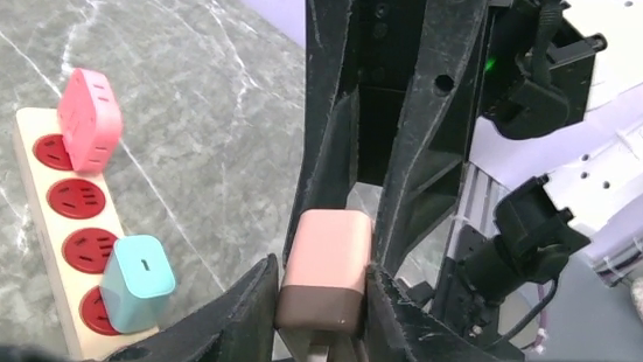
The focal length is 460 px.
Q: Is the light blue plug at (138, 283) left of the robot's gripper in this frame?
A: yes
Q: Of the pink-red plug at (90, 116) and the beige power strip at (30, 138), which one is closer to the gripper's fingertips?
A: the pink-red plug
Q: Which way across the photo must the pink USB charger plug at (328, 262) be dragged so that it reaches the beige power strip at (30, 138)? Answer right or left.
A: left
